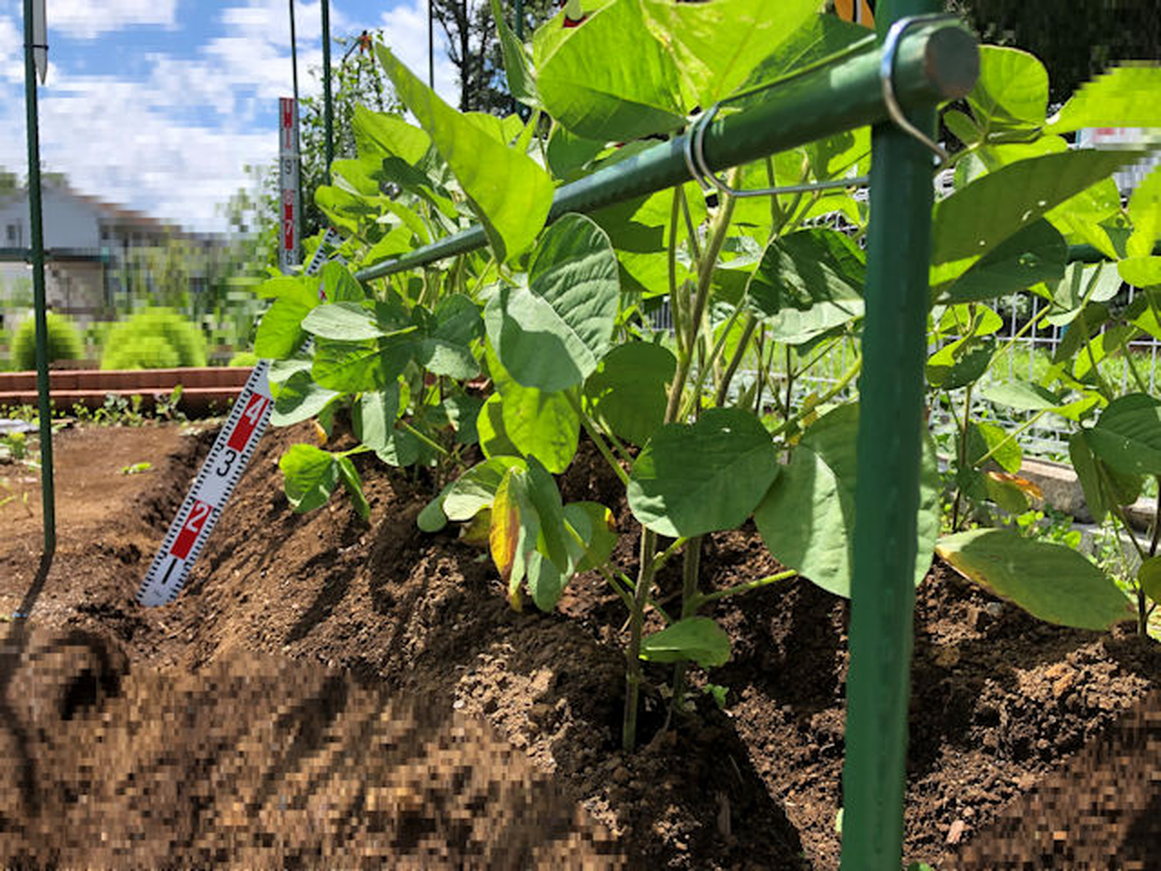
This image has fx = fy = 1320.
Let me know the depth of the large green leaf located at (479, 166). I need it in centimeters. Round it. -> 80 centimeters
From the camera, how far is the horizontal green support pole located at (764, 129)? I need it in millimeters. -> 707 millimeters
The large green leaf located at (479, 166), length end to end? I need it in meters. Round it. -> 0.15 meters
